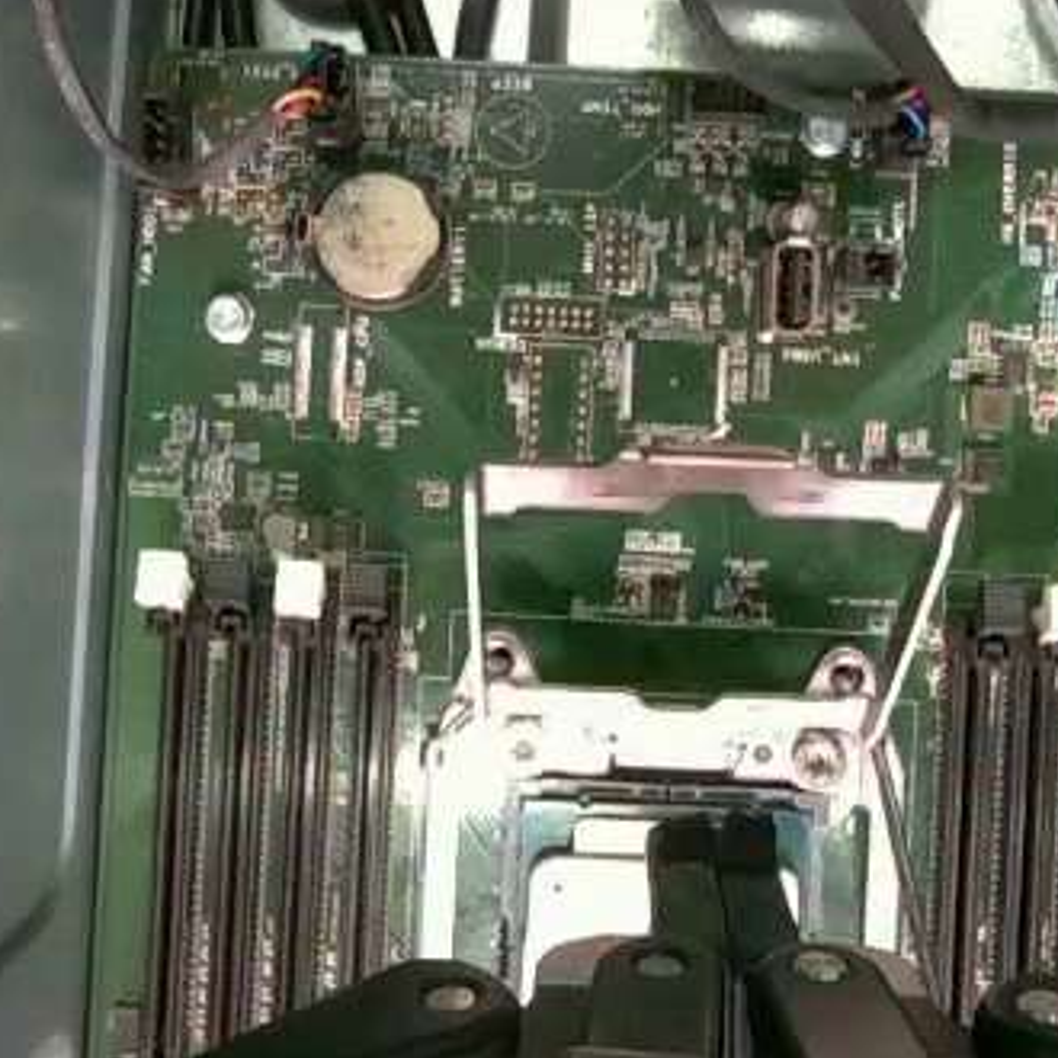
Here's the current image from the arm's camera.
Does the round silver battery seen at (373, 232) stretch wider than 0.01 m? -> yes
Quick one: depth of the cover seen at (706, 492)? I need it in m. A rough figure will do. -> 0.20 m
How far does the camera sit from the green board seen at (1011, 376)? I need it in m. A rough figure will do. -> 0.21 m
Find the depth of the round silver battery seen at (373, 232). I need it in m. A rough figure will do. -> 0.20 m
